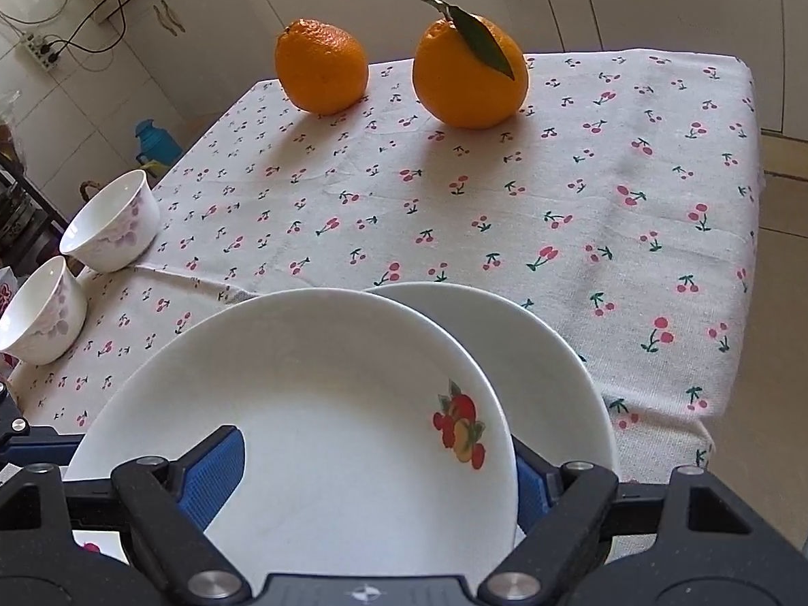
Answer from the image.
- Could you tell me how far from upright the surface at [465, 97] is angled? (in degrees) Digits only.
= 0
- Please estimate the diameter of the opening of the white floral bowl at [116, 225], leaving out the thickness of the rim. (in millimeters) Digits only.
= 102
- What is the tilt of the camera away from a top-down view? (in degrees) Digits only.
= 44
